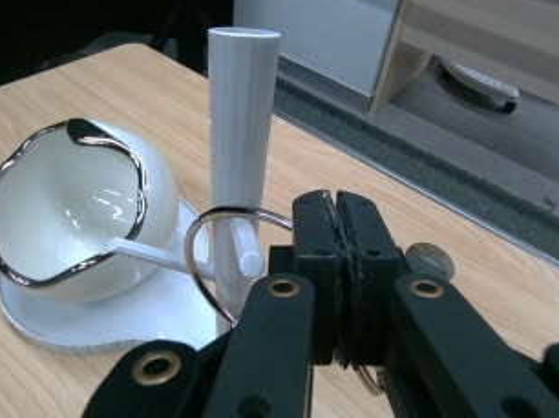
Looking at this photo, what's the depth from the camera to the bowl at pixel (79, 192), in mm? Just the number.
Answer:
327
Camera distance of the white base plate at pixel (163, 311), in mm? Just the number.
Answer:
307
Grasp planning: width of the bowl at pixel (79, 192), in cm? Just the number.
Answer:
12.6
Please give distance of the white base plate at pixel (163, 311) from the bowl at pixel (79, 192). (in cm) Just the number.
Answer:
12.2
